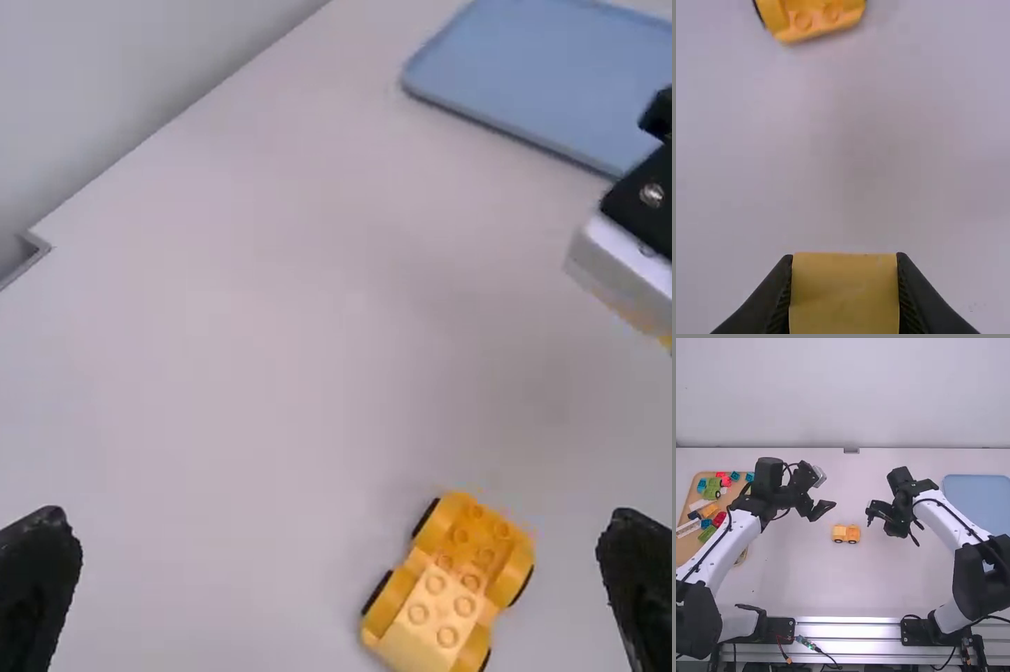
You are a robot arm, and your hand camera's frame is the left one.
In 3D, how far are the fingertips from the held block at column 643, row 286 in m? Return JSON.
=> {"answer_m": 0.121}
